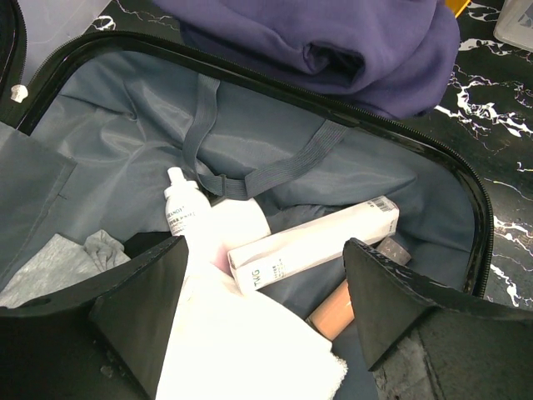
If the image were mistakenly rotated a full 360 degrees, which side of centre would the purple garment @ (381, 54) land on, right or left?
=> right
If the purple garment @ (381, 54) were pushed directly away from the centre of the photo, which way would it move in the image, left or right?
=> right
